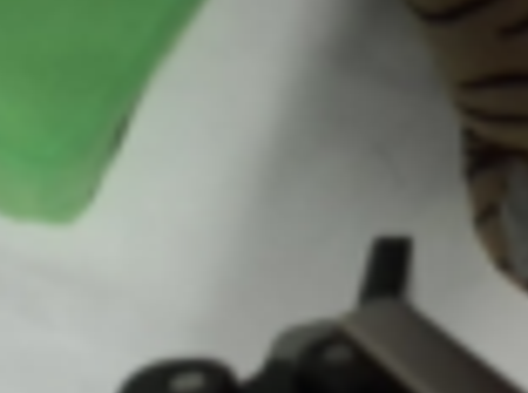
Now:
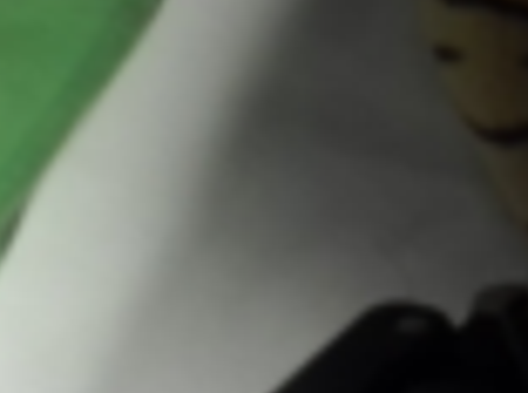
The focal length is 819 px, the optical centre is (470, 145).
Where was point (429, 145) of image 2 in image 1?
[406, 72]
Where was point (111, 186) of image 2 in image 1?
[188, 101]
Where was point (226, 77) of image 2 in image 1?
[263, 24]
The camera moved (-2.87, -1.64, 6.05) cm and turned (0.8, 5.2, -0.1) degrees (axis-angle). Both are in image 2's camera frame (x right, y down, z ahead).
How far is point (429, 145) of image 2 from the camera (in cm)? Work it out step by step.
In image 1: (406, 72)
Lens distortion: small
With the camera's turn undone = (406, 72) rotated by (-0.8, -5.2, 0.1) degrees = (331, 83)
Parallax in x = 331 − 429 = -98 px
Pixels from centre = 331 − 470 = -139 px
Depth = (focal length × move right − pixels from centre × move ahead) / parallax = (819 × (-2.87) − (-139) × 6.05) / (-98) = (-2350.53 − (-840.95)) / (-98) = -1509.58 / (-98) = 15.4 cm
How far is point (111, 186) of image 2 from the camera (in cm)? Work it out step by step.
In image 1: (188, 101)
Lens distortion: small
With the camera's turn undone = (188, 101) rotated by (-0.8, -5.2, 0.1) degrees = (102, 110)
Parallax in y = 110 − 186 = -76 px
Pixels from centre = 110 − 145 = -35 px
Depth = (focal length × move down − pixels from centre × move ahead) / parallax = (819 × (-1.64) − (-35) × 6.05) / (-76) = (-1343.16 − (-211.75)) / (-76) = -1131.41 / (-76) = 14.9 cm
